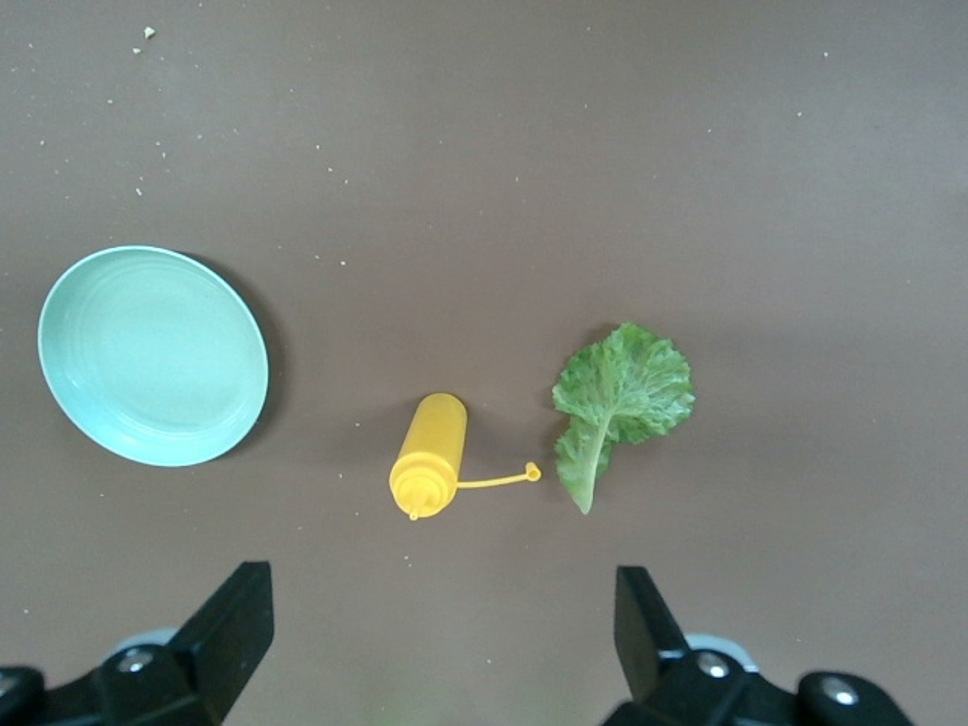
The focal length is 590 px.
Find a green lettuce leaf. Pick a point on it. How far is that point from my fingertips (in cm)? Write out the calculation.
Where the fingertips would meet: at (449, 578), depth ≈ 16.4 cm
Green lettuce leaf: at (619, 394), depth ≈ 51.5 cm
Forward = object depth − fingertip depth = 51.5 − 16.4 = 35.1 cm
Right of the fingertips ≈ 12.6 cm
Down from the fingertips ≈ -3.5 cm
Total distance = √(forward² + right² + down²) = √(35.1² + 12.6² + (-3.5)²) = 37.5 cm
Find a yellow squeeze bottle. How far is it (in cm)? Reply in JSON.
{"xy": [430, 472], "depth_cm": 39.7}
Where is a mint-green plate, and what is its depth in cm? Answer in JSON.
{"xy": [153, 357], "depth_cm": 52.6}
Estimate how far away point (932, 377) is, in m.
0.531
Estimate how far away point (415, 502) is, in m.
0.394
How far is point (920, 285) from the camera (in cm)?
50.8
